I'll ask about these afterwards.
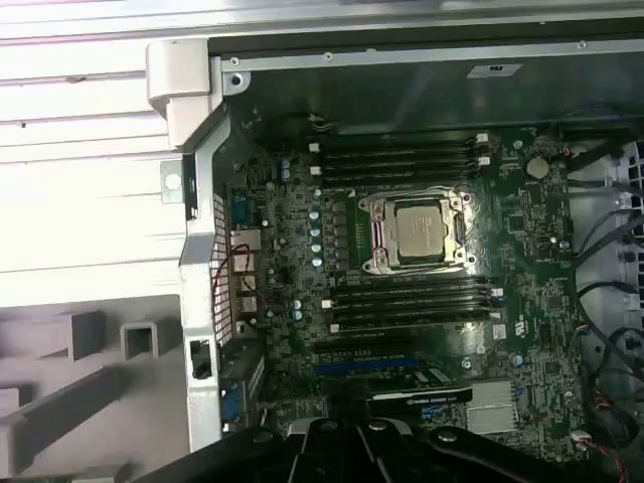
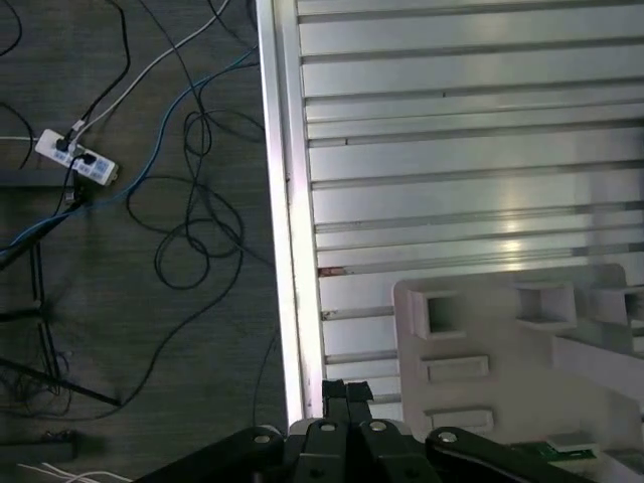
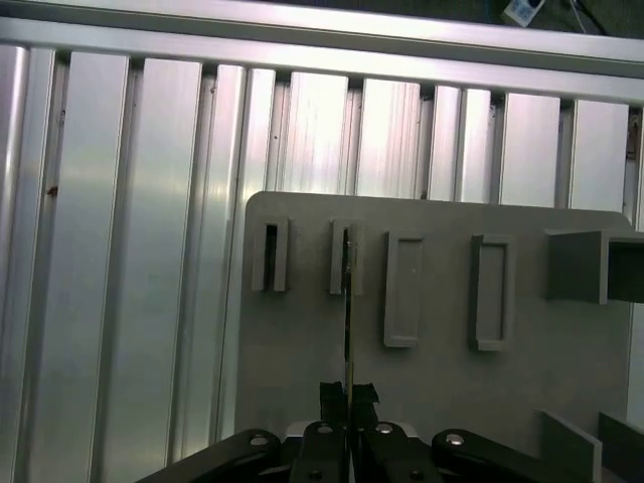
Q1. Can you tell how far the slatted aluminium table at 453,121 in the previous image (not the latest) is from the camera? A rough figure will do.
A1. approximately 37 centimetres

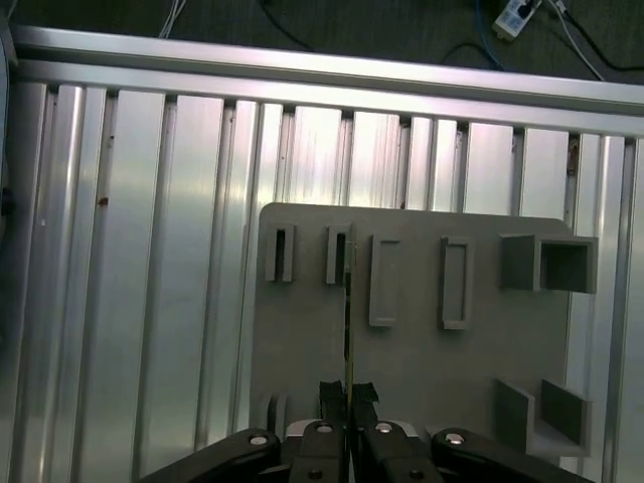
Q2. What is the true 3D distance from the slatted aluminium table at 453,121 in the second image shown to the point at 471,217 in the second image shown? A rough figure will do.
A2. approximately 9 centimetres

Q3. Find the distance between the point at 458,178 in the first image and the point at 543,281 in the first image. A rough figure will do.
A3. approximately 12 centimetres

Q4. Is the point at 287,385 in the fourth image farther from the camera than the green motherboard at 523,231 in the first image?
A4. nope

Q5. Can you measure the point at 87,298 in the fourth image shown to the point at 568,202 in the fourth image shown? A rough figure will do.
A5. approximately 34 centimetres

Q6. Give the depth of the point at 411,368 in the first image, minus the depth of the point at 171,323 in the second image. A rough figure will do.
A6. -85 centimetres

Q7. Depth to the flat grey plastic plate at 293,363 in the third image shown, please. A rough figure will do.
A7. approximately 20 centimetres

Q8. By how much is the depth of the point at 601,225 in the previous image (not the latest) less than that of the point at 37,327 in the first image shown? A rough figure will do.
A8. 15 centimetres

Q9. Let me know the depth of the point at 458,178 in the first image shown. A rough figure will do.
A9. approximately 36 centimetres

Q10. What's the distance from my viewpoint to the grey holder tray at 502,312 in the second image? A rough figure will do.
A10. approximately 36 centimetres

